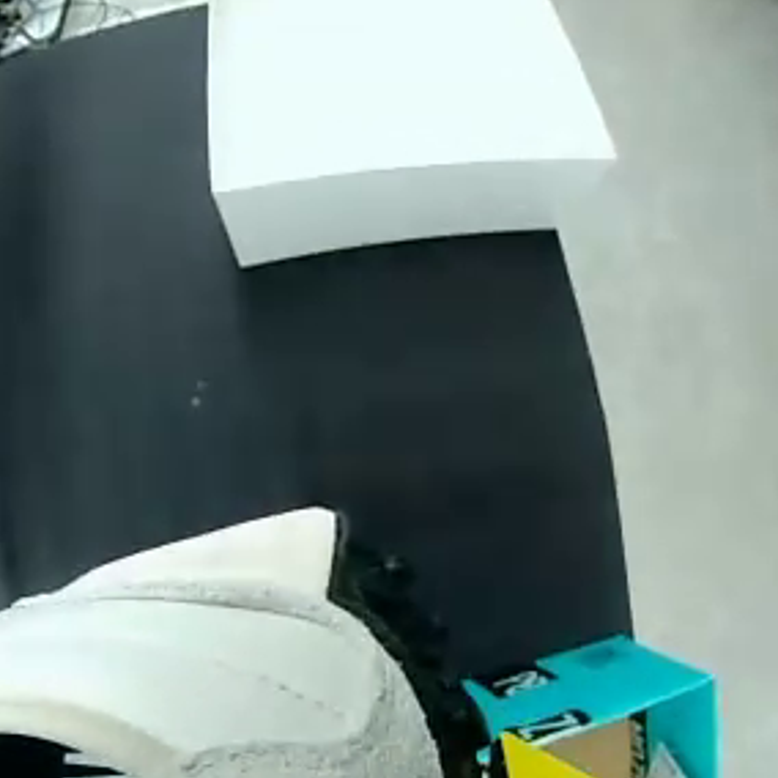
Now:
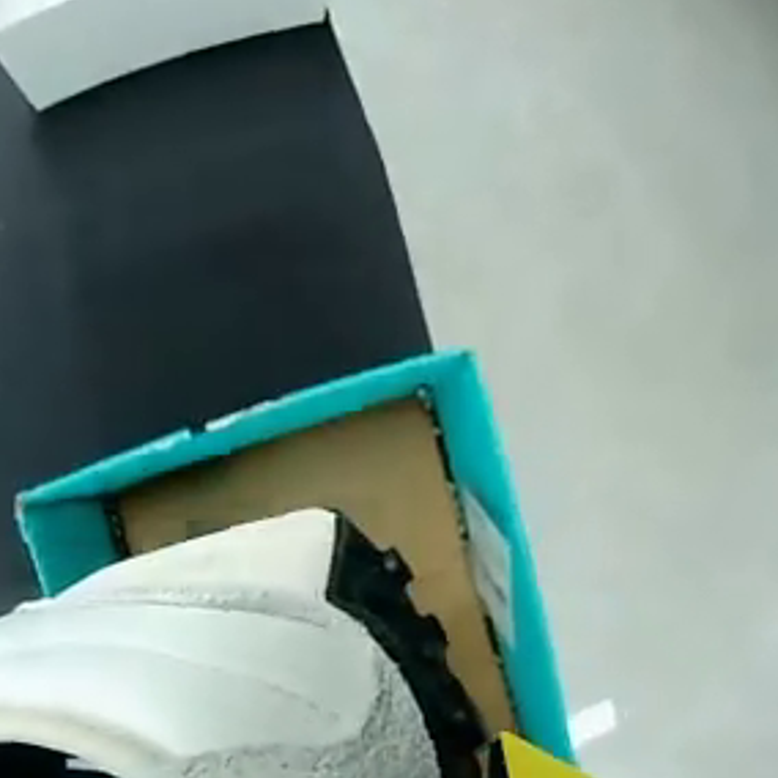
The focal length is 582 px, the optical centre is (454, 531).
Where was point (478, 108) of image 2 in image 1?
[584, 233]
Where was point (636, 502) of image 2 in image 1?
[693, 633]
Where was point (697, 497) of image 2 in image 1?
[745, 628]
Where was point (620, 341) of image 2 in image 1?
[695, 481]
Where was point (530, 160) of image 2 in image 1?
[629, 293]
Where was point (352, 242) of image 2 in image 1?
[572, 495]
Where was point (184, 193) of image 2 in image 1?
[417, 417]
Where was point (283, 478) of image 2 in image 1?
hidden
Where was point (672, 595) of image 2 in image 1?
hidden
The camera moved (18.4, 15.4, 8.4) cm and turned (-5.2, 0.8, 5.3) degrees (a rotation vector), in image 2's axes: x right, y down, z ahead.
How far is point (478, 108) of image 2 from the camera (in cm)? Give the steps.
Match in image 1: (584, 233)
Lens distortion: too large to triangulate
Depth ≈ 120.0 cm
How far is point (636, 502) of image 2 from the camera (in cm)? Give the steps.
Match in image 1: (693, 633)
Lens distortion: too large to triangulate
Depth ≈ 139.9 cm
